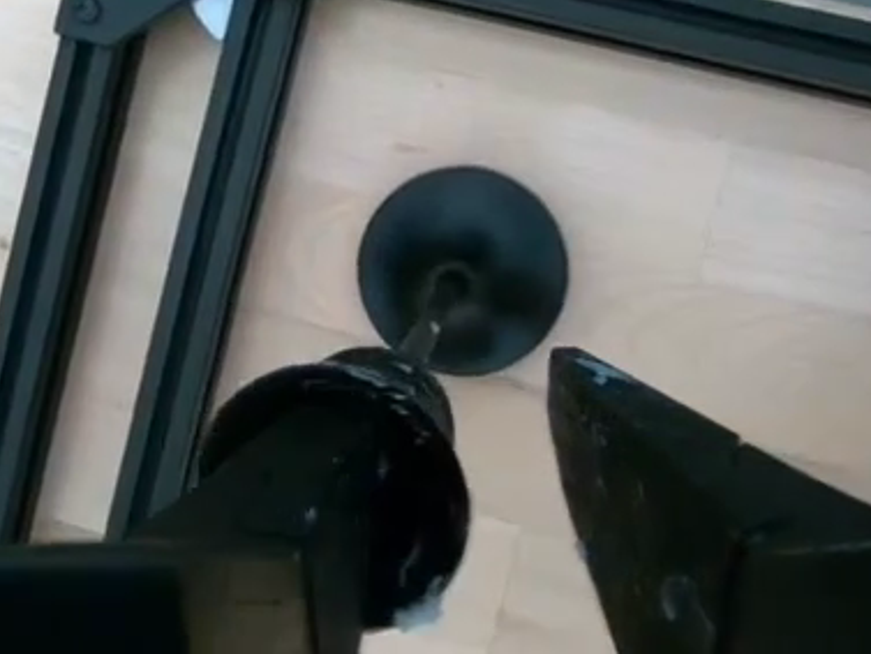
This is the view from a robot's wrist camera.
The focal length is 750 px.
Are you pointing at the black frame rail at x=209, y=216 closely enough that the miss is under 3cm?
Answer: No.
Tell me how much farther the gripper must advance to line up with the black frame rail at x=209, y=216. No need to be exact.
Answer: Approximately 14cm.
